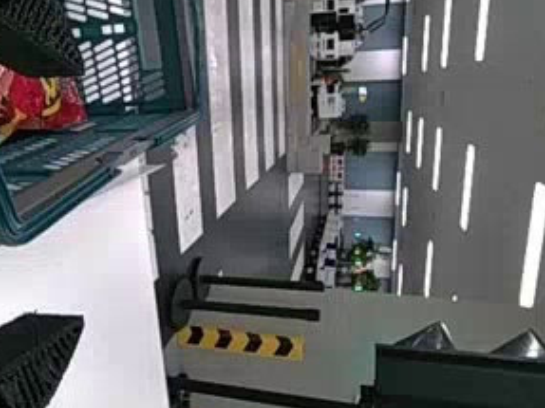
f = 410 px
Looking at pixel (386, 217) and pixel (327, 143), the camera sits closer to pixel (327, 143).
Looking at pixel (519, 52) and pixel (225, 331), the one further back is pixel (519, 52).
The estimated distance from pixel (131, 19) to pixel (386, 217) is 14.96 metres.
Checking pixel (131, 19) against pixel (259, 357), the farther from the camera turns out to be pixel (259, 357).
The estimated depth of pixel (319, 325) from the camera is 2.70 metres.
Straight-line distance, pixel (319, 325) to pixel (519, 52): 3.69 metres.
